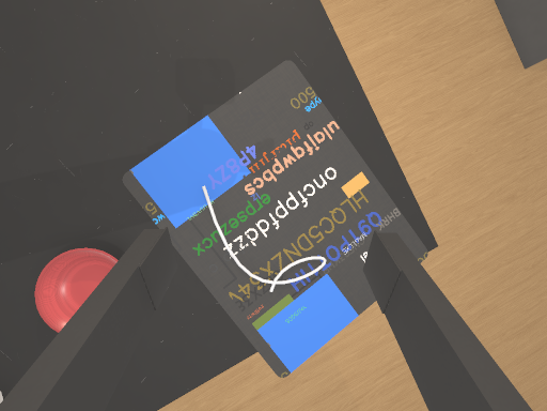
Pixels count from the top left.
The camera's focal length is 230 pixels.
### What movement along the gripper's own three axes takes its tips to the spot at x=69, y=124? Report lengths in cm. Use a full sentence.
I'd say 28.4 cm to the left, 0.4 cm up and 25.5 cm forward.

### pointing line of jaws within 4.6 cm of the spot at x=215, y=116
No.

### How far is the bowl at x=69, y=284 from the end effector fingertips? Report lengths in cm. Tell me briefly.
36.4 cm, roughly.

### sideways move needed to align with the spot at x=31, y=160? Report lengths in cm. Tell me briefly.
Roughly 33.3 cm to the left for the spot at x=31, y=160.

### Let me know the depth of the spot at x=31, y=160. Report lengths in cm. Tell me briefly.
Depth: 31.6 cm.

